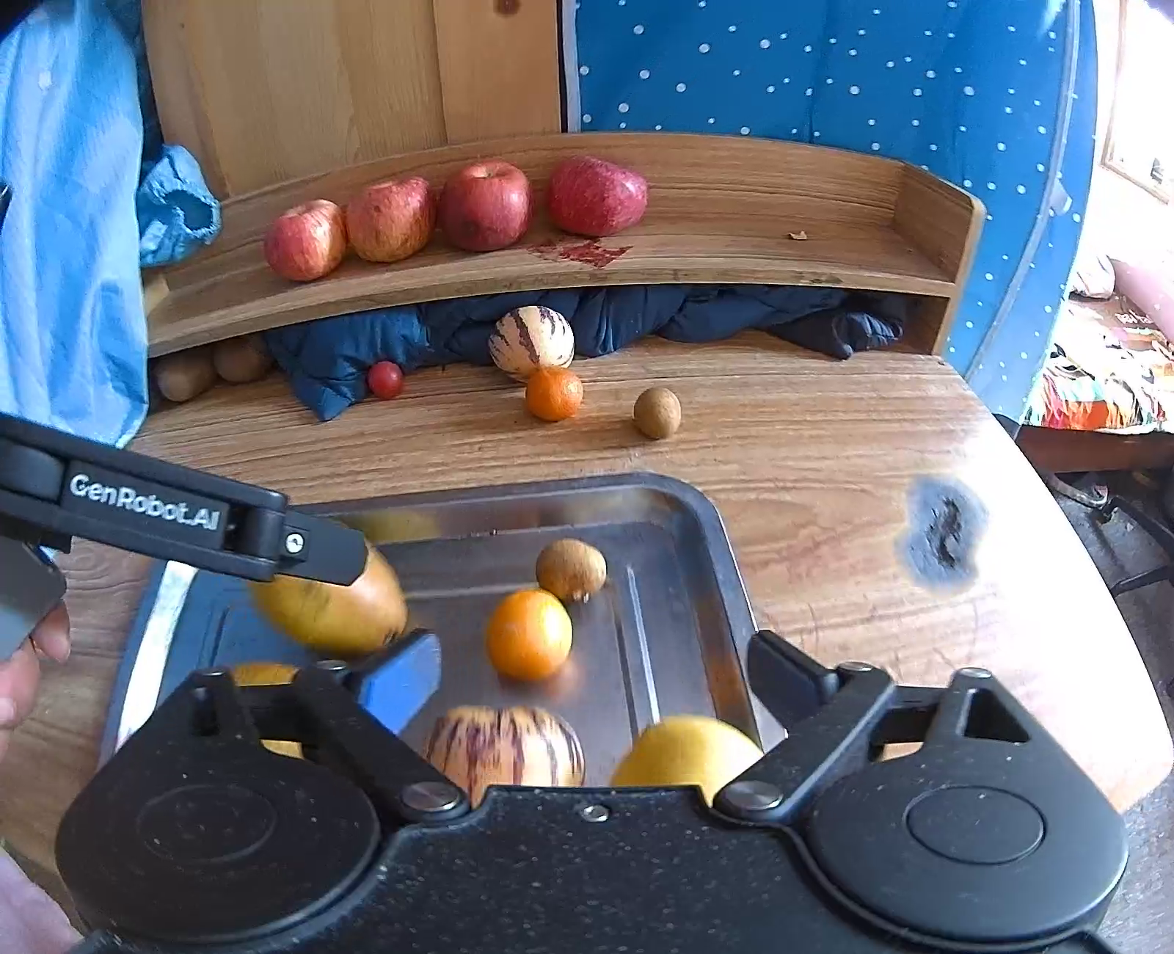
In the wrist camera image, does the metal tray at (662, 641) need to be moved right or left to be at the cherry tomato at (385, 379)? Left.
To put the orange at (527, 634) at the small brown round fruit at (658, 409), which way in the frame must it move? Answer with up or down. Up.
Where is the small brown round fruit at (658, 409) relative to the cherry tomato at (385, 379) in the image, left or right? Right.
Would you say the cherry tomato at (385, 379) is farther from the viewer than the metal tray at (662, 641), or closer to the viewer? Farther.
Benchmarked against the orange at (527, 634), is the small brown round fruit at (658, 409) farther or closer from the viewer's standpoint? Farther.
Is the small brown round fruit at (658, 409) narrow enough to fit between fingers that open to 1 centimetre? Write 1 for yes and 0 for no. 0
